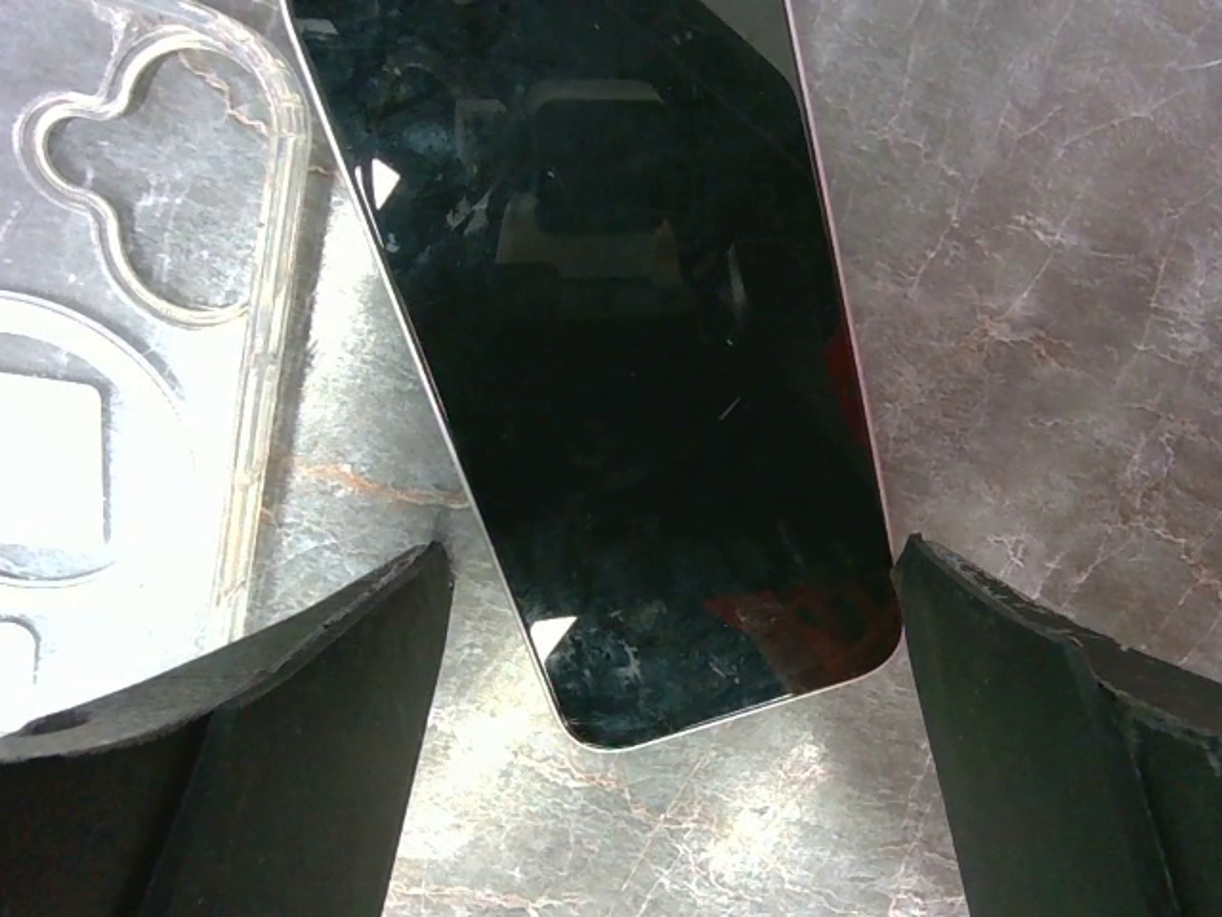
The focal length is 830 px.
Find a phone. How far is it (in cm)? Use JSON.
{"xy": [573, 138], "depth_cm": 12.9}
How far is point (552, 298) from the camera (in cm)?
13.6
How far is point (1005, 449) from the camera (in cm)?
16.0
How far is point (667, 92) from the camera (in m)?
0.13
